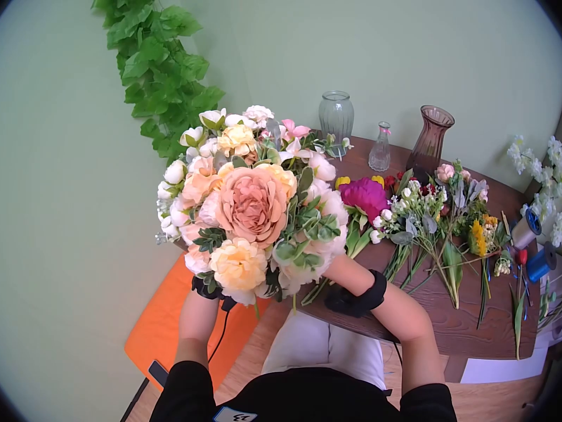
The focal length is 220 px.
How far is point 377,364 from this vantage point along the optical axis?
0.440 metres

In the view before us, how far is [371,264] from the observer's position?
424 millimetres

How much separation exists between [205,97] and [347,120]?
0.470m

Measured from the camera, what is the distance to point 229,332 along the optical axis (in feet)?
2.611

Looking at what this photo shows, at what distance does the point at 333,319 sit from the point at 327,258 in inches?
9.15

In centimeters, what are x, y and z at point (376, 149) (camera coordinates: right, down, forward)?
(27.3, -17.2, 55.7)

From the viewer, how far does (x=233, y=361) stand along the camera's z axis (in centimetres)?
93.6

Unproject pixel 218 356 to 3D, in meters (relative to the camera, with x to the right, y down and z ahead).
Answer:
(-0.270, 0.650, 0.769)

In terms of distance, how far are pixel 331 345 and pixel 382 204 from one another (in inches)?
16.96

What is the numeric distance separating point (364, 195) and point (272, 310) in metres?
0.881

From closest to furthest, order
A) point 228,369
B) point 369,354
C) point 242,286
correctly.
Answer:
point 242,286
point 369,354
point 228,369

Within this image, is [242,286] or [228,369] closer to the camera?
[242,286]

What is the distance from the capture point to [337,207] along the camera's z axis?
185 mm

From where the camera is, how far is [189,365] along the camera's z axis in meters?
0.256

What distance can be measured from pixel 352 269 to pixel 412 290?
0.775ft

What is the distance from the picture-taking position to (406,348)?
0.822 ft

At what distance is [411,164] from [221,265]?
2.002 ft

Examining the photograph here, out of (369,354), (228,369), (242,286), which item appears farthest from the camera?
(228,369)

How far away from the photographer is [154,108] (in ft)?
1.662

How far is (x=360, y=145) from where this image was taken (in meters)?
0.681

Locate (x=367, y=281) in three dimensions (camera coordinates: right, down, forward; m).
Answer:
(0.114, 0.094, 0.258)
